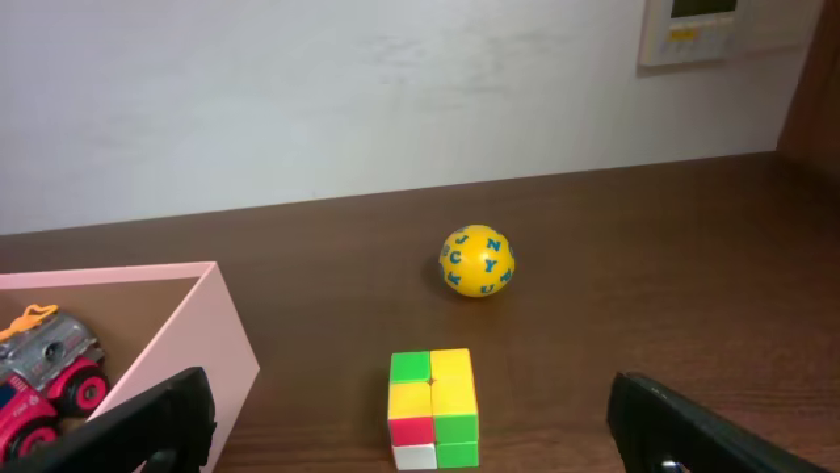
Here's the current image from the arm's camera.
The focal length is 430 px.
(1) Which side edge of the frame is the truck closest to: right or left?
Solution: left
(2) A person facing the same way as the camera: which side of the truck is the colour cube located at column 433, row 406 on for them, right or left?
Solution: right
(3) If a fog effect that thickens with distance were added to this image, which of the ball or the colour cube located at column 433, row 406 would stay more clearly visible?
Solution: the colour cube
(4) To drag a selection box from the center of the truck to the center of the ball in top-origin pixel coordinates, would the y displacement be positive or negative?
Solution: negative
